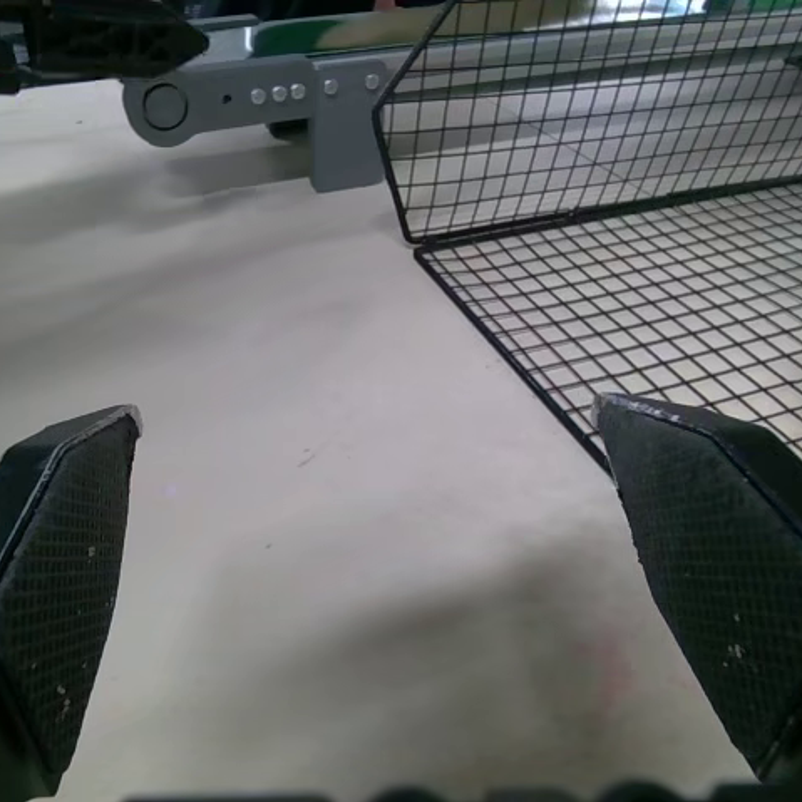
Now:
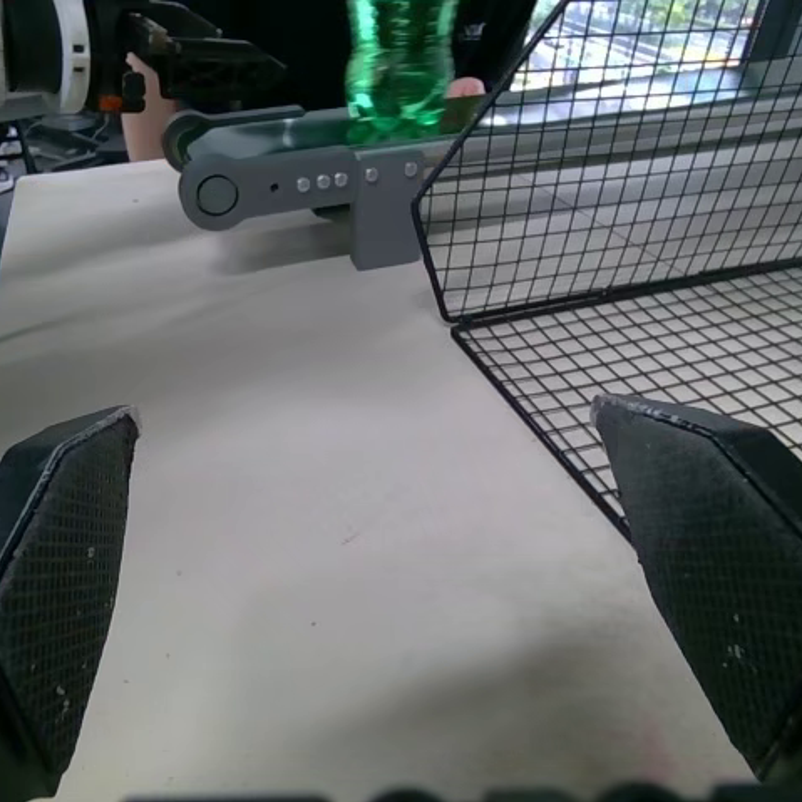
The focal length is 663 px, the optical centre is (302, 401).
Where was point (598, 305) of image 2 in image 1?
[565, 226]
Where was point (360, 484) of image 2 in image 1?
[320, 407]
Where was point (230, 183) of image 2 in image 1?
[179, 93]
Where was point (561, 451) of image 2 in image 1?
[527, 370]
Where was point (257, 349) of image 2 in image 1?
[210, 272]
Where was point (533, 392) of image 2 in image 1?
[498, 313]
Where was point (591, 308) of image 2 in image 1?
[558, 230]
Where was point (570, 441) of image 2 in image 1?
[536, 360]
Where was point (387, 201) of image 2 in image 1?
[347, 116]
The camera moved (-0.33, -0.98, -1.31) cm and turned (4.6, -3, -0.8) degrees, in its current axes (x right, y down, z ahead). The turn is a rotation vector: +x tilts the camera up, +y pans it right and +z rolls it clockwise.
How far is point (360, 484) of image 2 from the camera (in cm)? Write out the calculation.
Match in image 1: (320, 407)
Lens distortion: small
With the camera's turn undone = (320, 407) rotated by (-4.6, 3, 0.8) degrees = (355, 461)
Disparity in y = 461 - 484 = -23 px
Pixels from centre = 461 - 401 = 60 px
Depth = (focal length * move down - pixels from centre * move ahead) / disparity = (663 * (-0.98) - 60 * (-1.31)) / (-23) = (-649.74 - (-78.6)) / (-23) = -571.14 / (-23) = 24.8 cm
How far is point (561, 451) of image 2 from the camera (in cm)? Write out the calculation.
Match in image 1: (527, 370)
Lens distortion: small
With the camera's turn undone = (527, 370) rotated by (-4.6, 3, 0.8) degrees = (566, 427)
Disparity in y = 427 - 451 = -24 px
Pixels from centre = 427 - 401 = 26 px
Depth = (focal length * move down - pixels from centre * move ahead) / disparity = (663 * (-0.98) - 26 * (-1.31)) / (-24) = (-649.74 - (-34.06)) / (-24) = -615.68 / (-24) = 25.7 cm
